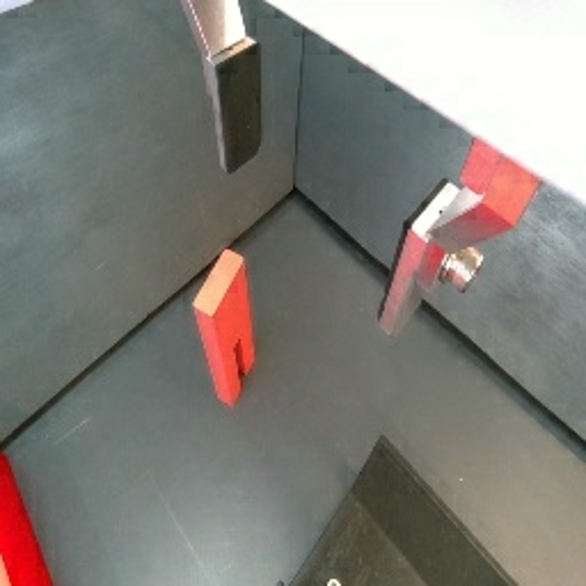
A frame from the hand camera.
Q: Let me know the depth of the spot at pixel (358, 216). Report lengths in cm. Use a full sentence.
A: Relative to the camera, the spot at pixel (358, 216) sits at a depth of 37.3 centimeters.
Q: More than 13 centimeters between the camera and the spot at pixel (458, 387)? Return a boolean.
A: True
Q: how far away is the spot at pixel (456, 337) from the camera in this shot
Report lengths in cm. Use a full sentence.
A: The image puts the spot at pixel (456, 337) at a depth of 32.8 centimeters.
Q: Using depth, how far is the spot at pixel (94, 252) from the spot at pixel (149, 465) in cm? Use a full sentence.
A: The distance from the spot at pixel (94, 252) to the spot at pixel (149, 465) is 14.4 centimeters.
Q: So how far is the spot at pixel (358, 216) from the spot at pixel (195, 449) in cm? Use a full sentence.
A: In the real scene, the spot at pixel (358, 216) and the spot at pixel (195, 449) are separated by 23.1 centimeters, point to point.
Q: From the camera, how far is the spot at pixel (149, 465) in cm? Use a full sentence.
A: From where the picture was taken, the spot at pixel (149, 465) is about 27.8 centimeters away.
